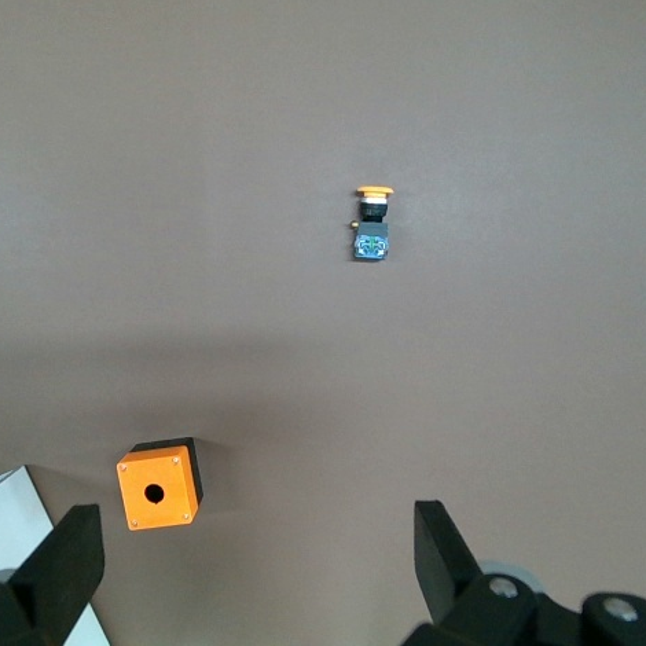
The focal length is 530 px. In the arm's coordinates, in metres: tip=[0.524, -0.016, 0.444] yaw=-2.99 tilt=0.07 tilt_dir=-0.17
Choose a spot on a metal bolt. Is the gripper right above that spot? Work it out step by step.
Metal bolt: pixel (615, 605)
Where the gripper would land: (306, 333)
Error right in the picture: about 0.075 m
Error up in the picture: about 0.012 m (as if seen from straight overhead; perspective puts the point's pixel below the landing spot)
Picture right, in the arm's axes = (cos(yaw), sin(yaw)) = (cos(-2.99), sin(-2.99)) = (-0.989, -0.151)
Picture up, in the arm's axes = (-sin(yaw), cos(yaw)) = (0.151, -0.989)
Move = error right * picture right + error up * picture up = 0.075 * (-0.989, -0.151) + 0.012 * (0.151, -0.989) = (-0.072, -0.023) m
Target = tip + move = (0.524, -0.016) + (-0.072, -0.023) = (0.452, -0.039) m
Length of the move = sqrt((-0.072)^2 + (-0.023)^2) = 0.076 m
Lined up (within 0.02 m)? 0.076 >= 0.02, so no
